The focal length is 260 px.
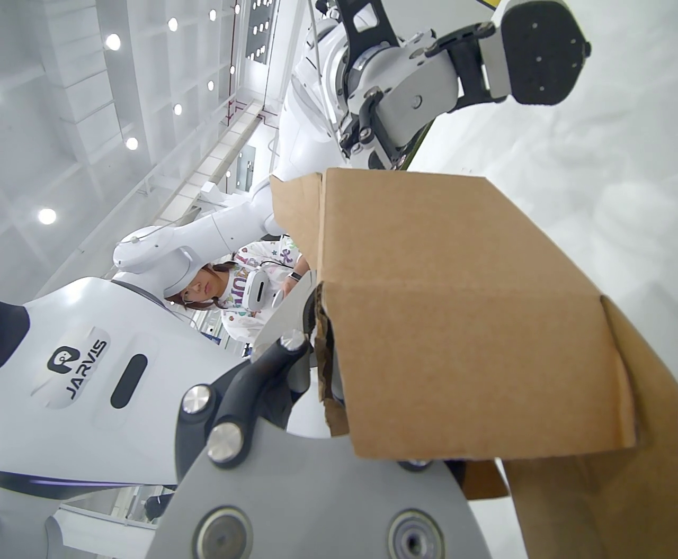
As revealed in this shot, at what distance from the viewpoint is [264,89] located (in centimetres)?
639.5

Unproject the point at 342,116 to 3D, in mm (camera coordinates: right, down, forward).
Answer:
(12, -143, 233)

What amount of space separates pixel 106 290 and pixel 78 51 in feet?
18.01

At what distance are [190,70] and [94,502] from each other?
813.9cm

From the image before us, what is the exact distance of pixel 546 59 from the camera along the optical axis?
118 mm

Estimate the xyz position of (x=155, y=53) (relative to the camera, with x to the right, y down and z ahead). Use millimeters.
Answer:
(-3211, -3958, 4289)

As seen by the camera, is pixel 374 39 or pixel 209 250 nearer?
pixel 374 39

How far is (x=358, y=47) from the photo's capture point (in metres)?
0.20

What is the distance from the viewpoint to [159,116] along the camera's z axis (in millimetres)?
4929

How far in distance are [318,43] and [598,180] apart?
298 millimetres

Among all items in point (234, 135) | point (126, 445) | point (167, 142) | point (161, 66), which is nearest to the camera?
point (126, 445)

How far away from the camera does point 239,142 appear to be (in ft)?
21.07

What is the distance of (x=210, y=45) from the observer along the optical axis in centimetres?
540.8

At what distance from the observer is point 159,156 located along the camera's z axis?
532.6cm

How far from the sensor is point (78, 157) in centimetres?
392.8

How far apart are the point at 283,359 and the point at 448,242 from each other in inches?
2.47

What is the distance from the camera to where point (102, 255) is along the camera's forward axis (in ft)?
14.91

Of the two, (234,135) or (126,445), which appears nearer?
(126,445)

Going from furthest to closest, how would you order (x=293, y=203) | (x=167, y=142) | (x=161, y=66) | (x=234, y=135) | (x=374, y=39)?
(x=234, y=135) → (x=167, y=142) → (x=161, y=66) → (x=374, y=39) → (x=293, y=203)

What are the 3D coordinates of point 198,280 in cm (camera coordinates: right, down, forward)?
(-47.1, 4.4, 89.4)

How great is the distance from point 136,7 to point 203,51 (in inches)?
71.88
